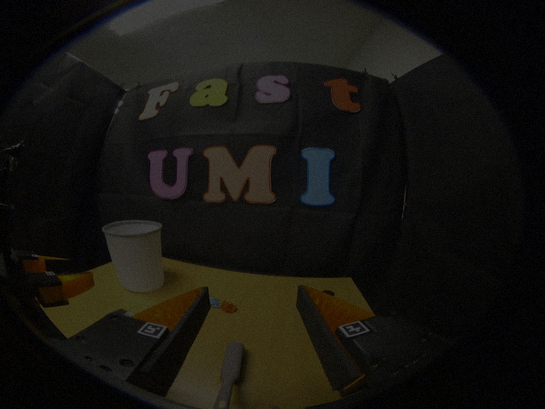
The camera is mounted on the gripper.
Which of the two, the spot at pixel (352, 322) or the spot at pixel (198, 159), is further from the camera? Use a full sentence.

Between the spot at pixel (352, 322) and the spot at pixel (198, 159), the one lying at greater depth is the spot at pixel (198, 159).

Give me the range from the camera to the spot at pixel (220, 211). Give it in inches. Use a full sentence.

The range from the camera to the spot at pixel (220, 211) is 30.4 inches.

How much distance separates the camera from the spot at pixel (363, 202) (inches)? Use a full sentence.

The distance between the camera and the spot at pixel (363, 202) comes out to 30.3 inches.

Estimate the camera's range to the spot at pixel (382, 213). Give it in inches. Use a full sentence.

The spot at pixel (382, 213) has a depth from the camera of 30.4 inches.

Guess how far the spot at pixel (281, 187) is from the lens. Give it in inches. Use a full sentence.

In this image, the depth of the spot at pixel (281, 187) is roughly 30.2 inches.

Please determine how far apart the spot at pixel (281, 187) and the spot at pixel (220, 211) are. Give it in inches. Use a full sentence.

Taking depth into account, the spot at pixel (281, 187) and the spot at pixel (220, 211) are 11.4 inches apart.

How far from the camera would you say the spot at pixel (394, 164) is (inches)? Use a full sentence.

From the viewpoint of this photo, the spot at pixel (394, 164) is 30.0 inches away.

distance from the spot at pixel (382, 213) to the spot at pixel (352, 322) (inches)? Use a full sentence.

Taking depth into account, the spot at pixel (382, 213) and the spot at pixel (352, 322) are 33.5 inches apart.

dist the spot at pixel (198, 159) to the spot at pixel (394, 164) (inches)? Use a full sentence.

The distance from the spot at pixel (198, 159) to the spot at pixel (394, 164) is 37.8 inches.

